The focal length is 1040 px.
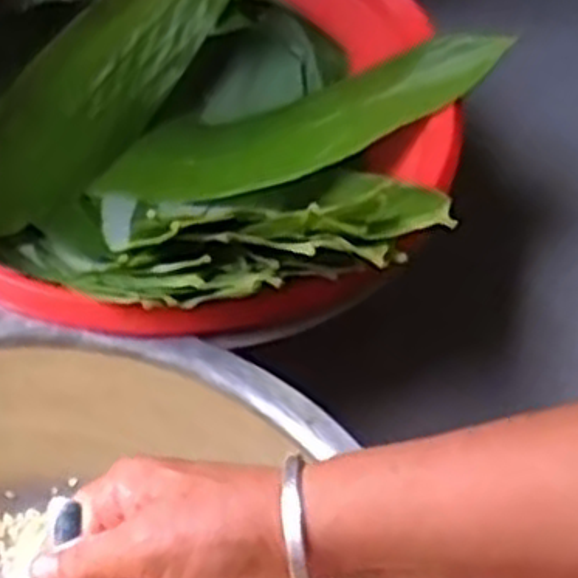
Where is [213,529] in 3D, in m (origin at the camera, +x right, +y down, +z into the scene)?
(-0.029, 0.091, 0.388)

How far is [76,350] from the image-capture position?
0.501 metres

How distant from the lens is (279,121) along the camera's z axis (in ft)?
2.262

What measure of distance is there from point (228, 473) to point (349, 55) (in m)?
0.365

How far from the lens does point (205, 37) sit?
2.265 feet

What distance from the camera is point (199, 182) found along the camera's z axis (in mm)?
658

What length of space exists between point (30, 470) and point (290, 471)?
0.644 feet

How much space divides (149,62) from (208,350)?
0.850ft

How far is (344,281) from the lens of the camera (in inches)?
19.81

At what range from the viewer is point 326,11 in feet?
2.276

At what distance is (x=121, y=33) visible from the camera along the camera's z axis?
67.7cm

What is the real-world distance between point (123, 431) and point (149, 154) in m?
0.224

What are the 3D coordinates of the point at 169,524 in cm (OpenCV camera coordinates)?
(-4.5, 9.0, 38.9)

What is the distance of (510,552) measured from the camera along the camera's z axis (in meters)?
0.386

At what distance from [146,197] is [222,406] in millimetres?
193

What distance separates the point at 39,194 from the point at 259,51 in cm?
17.7

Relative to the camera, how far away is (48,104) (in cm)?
66.2

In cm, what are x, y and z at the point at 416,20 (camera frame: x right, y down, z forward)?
(7.4, -15.8, 64.9)
